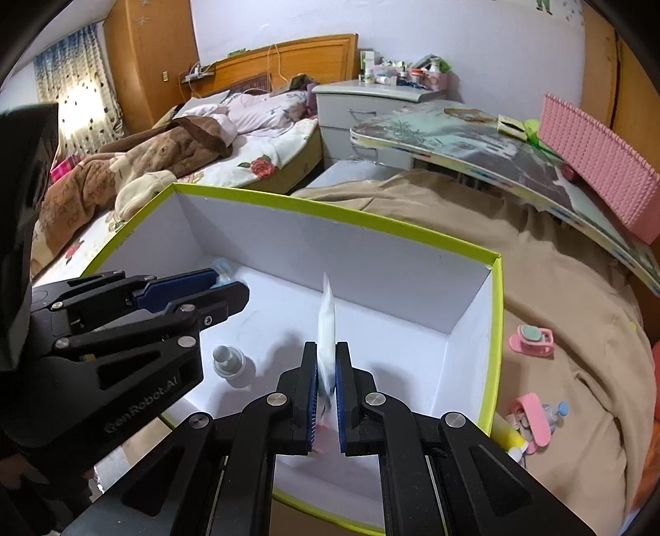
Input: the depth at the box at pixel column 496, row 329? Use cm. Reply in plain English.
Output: The box at pixel column 496, row 329 sits about 9.7cm away.
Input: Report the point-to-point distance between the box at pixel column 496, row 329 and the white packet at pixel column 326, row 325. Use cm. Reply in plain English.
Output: Straight line: 7.9cm.
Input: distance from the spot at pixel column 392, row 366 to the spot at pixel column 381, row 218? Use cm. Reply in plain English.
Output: About 10.9cm apart.
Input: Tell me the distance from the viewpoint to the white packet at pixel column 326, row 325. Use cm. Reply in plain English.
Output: Looks like 11.2cm.
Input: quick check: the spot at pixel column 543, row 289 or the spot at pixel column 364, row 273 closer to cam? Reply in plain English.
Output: Going with the spot at pixel column 364, row 273.
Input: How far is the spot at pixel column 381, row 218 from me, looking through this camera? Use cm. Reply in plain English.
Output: Roughly 14.4cm.
